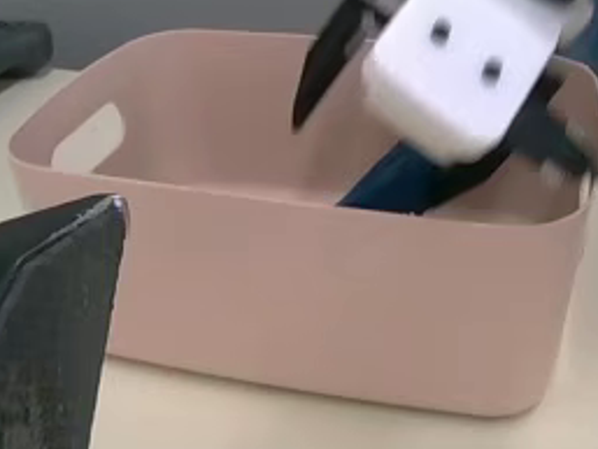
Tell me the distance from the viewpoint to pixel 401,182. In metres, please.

It's about 0.370 metres away.

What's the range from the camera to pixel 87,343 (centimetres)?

I'd say 9.2 centimetres.

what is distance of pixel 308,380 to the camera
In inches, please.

Estimated at 14.4 inches.

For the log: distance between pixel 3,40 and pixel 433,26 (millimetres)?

About 452 millimetres, straight-line.

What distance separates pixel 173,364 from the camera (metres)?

0.384 metres from the camera.

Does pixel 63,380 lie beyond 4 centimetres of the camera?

yes

